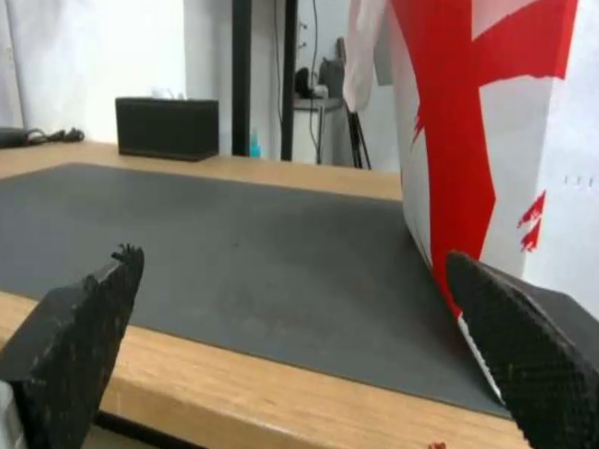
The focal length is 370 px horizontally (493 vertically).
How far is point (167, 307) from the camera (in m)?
0.299
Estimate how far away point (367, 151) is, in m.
2.991
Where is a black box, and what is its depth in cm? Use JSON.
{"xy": [166, 129], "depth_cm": 80.1}
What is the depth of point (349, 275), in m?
0.356
